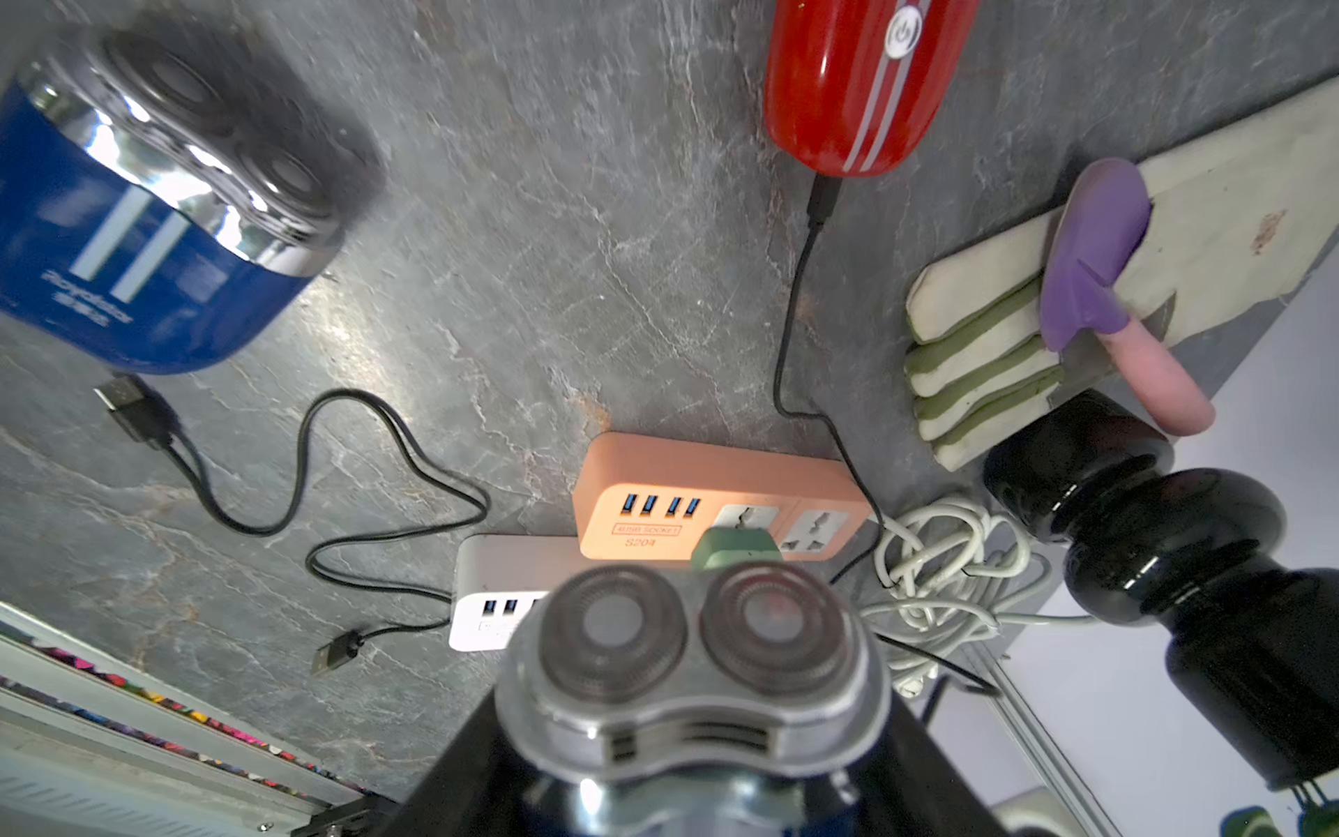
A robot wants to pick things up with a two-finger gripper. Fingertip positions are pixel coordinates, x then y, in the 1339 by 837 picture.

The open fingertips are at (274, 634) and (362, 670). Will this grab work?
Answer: Yes

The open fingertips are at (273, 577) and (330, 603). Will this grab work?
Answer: No

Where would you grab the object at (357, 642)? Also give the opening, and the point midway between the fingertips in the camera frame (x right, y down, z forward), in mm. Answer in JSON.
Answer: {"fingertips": [[302, 632], [372, 656]], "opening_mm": 41, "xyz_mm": [-180, 117, 252]}

